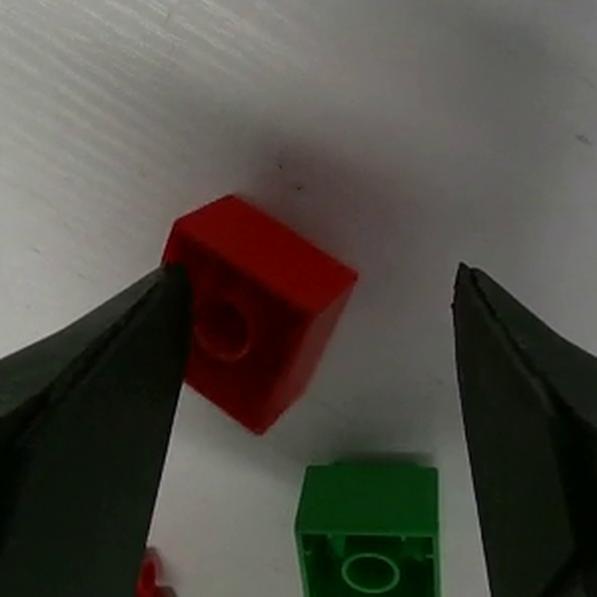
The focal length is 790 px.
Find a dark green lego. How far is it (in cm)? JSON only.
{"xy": [368, 514], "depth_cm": 17.2}
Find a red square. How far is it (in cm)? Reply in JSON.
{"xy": [270, 294], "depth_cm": 14.5}
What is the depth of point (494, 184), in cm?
15.5
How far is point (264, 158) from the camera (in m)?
0.157
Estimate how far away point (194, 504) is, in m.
0.202
